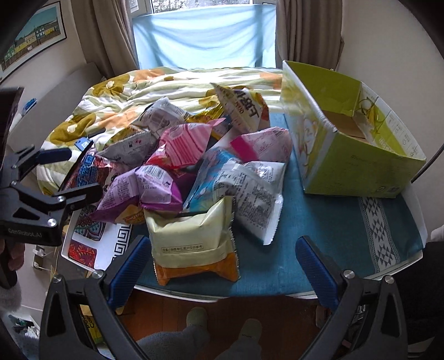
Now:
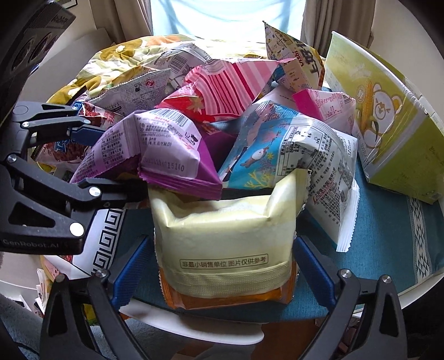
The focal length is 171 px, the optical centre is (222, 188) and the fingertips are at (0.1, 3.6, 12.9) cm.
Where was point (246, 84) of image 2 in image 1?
[195, 143]
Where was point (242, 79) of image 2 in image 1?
[193, 140]
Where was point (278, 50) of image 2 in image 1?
[224, 103]
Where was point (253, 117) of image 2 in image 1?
[206, 162]
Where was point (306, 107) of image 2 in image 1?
[241, 149]
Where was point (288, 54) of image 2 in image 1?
[230, 107]
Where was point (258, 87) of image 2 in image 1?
[203, 144]
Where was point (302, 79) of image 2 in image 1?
[243, 124]
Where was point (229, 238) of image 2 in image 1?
[183, 236]
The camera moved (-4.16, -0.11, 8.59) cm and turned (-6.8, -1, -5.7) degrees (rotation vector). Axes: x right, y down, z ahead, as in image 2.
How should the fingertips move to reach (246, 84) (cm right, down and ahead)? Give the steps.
Match in image 1: (195, 143)
Lens distortion: too large to triangulate
Depth by eye: about 11.6 cm
Right of the camera: about 1.9 cm
Down from the camera: about -8.3 cm
Offset = (right, down, depth) - fingertips = (1.9, -8.3, 11.6) - (0.1, 3.6, 12.9) = (1.8, -11.9, -1.3) cm
If I closed now, would that point be between the fingertips? no
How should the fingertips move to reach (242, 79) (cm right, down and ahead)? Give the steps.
Match in image 1: (193, 140)
Lens distortion: too large to triangulate
Depth by eye: about 11.4 cm
Right of the camera: about 1.6 cm
Down from the camera: about -8.7 cm
Offset = (right, down, depth) - fingertips = (1.6, -8.7, 11.4) - (0.1, 3.6, 12.9) = (1.5, -12.3, -1.5) cm
If I closed now, would that point be between the fingertips? no
